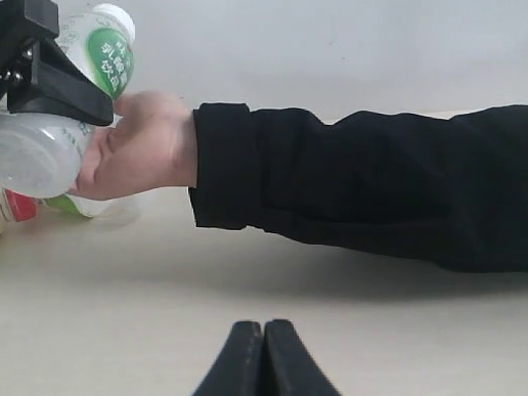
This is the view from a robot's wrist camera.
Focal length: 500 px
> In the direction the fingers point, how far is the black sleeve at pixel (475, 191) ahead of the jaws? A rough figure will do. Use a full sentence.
The fingertips would draw even with the black sleeve after a forward move of 21 centimetres.
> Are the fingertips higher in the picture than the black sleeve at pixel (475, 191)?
No.
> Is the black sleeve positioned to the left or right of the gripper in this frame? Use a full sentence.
To bring the tool in line with the black sleeve, nudge it right.
